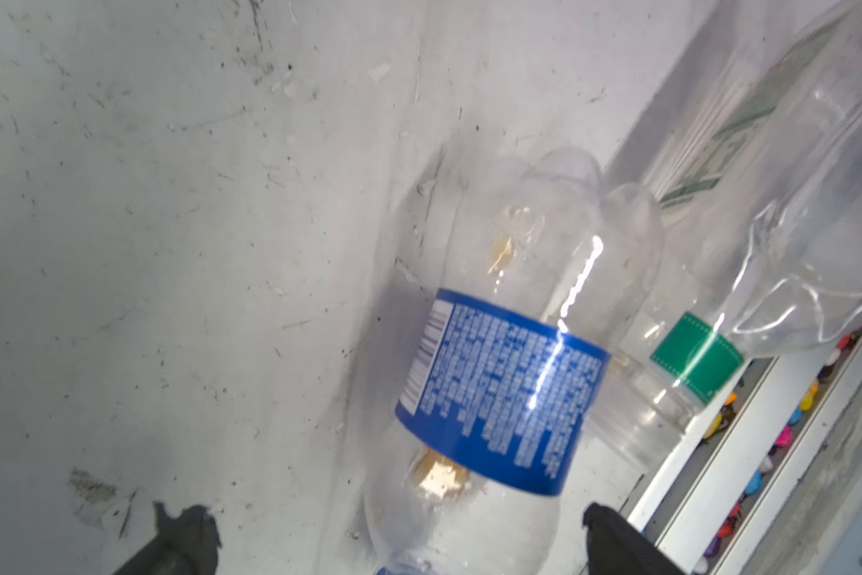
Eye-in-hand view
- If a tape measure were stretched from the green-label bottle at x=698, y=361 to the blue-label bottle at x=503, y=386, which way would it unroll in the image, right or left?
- Left
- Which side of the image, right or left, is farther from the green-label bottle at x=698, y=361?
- Left
